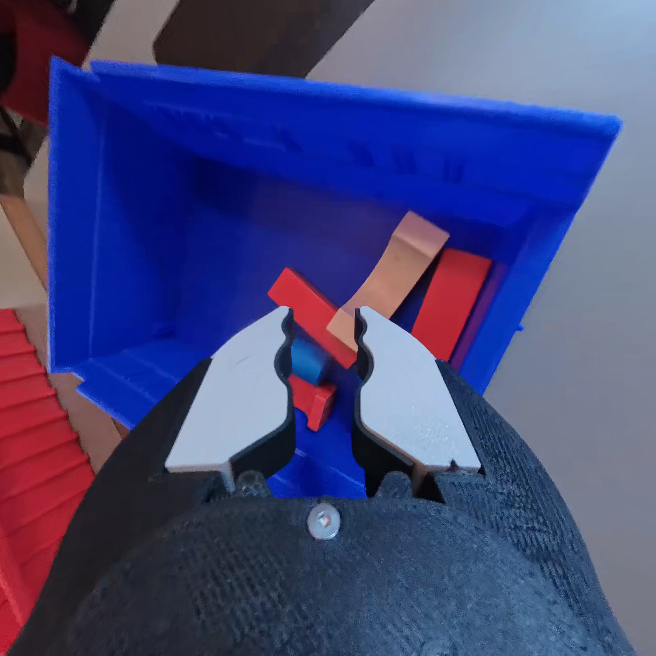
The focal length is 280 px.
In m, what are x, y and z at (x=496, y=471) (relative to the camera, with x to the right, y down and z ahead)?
(0.037, 0.032, 0.062)

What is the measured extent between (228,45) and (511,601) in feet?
1.146

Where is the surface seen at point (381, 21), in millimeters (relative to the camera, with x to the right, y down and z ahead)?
(36, -205, 189)

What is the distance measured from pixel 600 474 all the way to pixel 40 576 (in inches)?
19.90

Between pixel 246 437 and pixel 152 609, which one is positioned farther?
pixel 246 437

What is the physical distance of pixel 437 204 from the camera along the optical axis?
0.586 feet

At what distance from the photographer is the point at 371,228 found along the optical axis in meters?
0.210

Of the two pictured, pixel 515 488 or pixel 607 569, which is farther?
pixel 607 569

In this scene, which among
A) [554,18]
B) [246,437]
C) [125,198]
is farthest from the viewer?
[125,198]

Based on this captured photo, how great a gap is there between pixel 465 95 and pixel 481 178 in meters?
0.090

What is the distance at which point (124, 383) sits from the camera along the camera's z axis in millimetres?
225

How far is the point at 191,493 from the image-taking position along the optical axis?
0.186 ft

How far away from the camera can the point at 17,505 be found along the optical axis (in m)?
0.294

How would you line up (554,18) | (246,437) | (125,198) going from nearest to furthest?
(246,437)
(554,18)
(125,198)

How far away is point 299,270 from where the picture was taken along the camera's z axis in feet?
0.777

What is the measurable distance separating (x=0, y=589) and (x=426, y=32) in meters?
0.793

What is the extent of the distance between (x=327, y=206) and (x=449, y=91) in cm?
10.4

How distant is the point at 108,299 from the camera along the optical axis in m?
0.237

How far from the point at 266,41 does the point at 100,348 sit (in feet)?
0.940

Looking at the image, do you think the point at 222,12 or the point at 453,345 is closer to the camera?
the point at 453,345

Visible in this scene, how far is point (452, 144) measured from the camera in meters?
0.116

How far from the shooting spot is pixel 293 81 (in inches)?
4.57

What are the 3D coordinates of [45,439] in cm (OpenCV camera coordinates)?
(-34.3, 13.4, 33.7)
